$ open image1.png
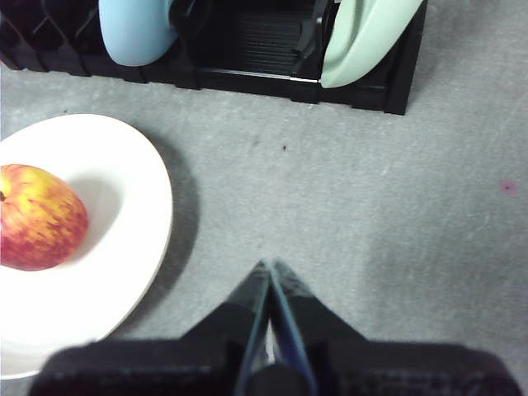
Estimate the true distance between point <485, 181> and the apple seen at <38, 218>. Looks like 29.8 cm.
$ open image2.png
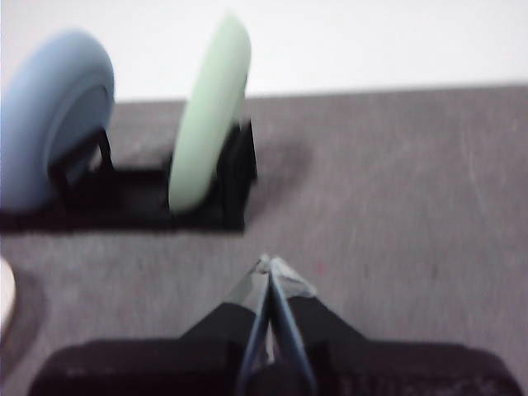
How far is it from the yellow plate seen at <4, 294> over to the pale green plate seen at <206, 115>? Straight line: 20.5 cm.
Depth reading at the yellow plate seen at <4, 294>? The camera is 28.3 cm from the yellow plate seen at <4, 294>.
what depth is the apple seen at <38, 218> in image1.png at I'd estimate 23.9 cm.
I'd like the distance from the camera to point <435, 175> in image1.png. Its depth is about 26.7 cm.
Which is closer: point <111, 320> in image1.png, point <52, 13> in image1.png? It's point <111, 320> in image1.png.
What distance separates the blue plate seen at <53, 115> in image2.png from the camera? I'd say 32.1 cm.
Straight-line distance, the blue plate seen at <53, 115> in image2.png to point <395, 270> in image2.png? I get 31.6 cm.
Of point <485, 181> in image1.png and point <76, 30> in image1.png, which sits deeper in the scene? Farther: point <76, 30> in image1.png
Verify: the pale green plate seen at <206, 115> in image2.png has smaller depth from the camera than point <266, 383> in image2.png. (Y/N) N
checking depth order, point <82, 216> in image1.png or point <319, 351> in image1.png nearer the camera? Point <319, 351> in image1.png is the nearer one.
